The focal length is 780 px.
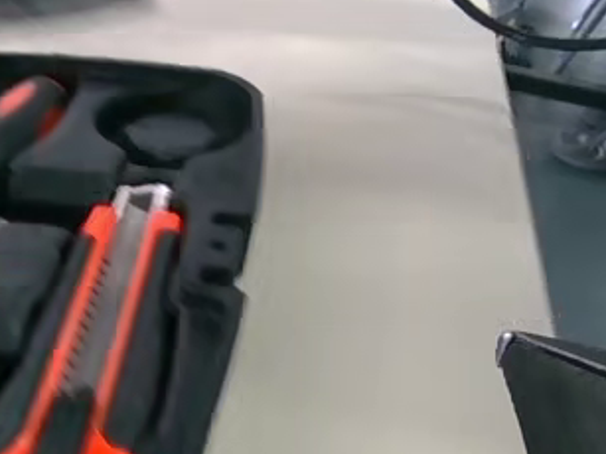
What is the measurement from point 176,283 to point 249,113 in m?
0.099

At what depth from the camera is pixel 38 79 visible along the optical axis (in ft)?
0.994

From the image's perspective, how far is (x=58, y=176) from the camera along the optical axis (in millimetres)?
250

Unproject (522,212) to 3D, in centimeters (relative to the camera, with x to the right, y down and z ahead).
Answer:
(7.7, -0.4, 29.8)

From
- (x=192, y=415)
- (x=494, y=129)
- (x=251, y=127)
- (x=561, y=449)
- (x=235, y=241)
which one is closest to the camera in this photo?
(x=561, y=449)

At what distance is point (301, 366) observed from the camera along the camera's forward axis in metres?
0.220

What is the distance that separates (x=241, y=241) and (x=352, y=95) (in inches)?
6.55

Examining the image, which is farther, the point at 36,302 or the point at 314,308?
the point at 314,308

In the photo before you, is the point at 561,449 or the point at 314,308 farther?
the point at 314,308

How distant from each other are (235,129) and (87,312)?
118mm

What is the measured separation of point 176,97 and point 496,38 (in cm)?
20.7

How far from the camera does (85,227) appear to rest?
0.750 ft

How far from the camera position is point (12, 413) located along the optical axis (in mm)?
168

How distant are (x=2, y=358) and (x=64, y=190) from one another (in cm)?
7.6

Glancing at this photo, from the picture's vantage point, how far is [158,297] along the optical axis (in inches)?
8.21

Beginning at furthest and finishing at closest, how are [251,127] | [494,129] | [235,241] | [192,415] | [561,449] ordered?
[494,129] → [251,127] → [235,241] → [192,415] → [561,449]

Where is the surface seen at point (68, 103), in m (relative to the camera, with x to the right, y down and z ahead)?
(-0.092, -0.049, 0.305)

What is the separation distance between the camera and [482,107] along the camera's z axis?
0.370 meters

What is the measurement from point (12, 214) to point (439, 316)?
0.138m

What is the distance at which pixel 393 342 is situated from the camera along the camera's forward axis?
232 millimetres

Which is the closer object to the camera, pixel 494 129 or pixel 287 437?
pixel 287 437

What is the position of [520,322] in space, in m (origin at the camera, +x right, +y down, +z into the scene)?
(0.064, 0.029, 0.244)

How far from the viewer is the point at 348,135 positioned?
33.8 centimetres
